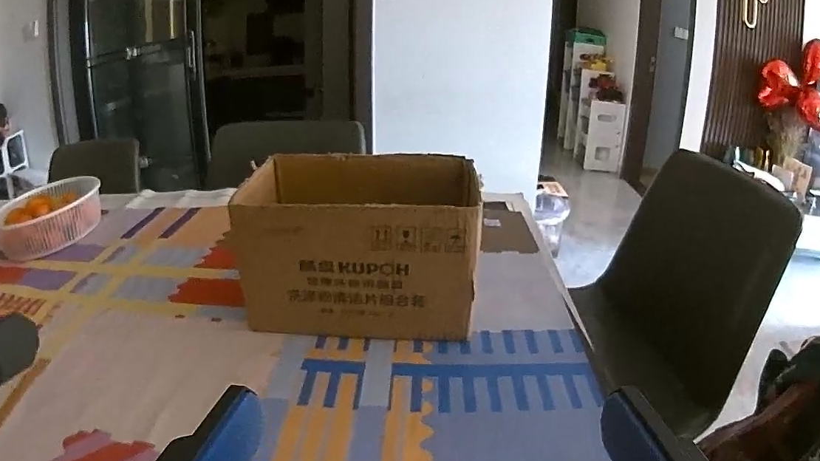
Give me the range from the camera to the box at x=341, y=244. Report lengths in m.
Close to 0.399 m.
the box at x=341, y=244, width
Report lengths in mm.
The box at x=341, y=244: about 232 mm.
